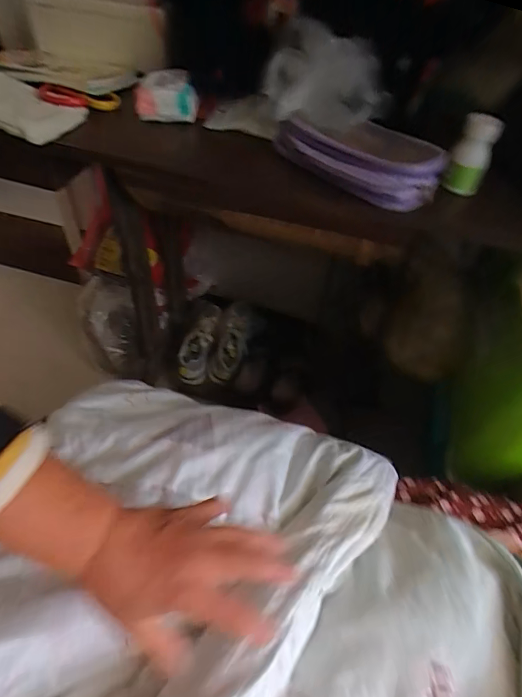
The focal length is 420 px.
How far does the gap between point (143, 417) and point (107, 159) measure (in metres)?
0.35

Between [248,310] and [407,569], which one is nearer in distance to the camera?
[407,569]

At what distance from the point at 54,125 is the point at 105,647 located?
61.2cm

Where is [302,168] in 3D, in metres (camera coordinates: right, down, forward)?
(0.054, -0.233, 0.542)

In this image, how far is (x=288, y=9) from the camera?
613mm

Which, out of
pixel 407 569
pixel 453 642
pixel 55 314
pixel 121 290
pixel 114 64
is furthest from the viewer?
pixel 55 314

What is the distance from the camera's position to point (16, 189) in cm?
160.2

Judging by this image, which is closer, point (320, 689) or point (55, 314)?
point (320, 689)

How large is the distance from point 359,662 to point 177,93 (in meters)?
0.74

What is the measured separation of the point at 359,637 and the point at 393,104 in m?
0.62

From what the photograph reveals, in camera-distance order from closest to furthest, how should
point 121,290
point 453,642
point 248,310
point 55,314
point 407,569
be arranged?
point 453,642 → point 407,569 → point 121,290 → point 248,310 → point 55,314

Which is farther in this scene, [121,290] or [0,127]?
[121,290]

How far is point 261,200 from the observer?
62.5 cm

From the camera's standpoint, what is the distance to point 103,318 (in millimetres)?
1063

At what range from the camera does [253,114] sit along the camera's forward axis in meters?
0.60

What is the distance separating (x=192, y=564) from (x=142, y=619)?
0.166 ft

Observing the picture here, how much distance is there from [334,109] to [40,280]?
1234 millimetres

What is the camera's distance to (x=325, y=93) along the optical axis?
0.54 m

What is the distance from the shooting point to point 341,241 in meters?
0.65

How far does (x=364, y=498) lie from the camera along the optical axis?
0.52 m

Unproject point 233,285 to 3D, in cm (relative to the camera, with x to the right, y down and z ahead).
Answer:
(-8.1, -18.3, 122.0)

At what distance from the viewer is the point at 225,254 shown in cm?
113.7

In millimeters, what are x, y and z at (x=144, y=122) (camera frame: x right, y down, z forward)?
(-172, -334, 618)
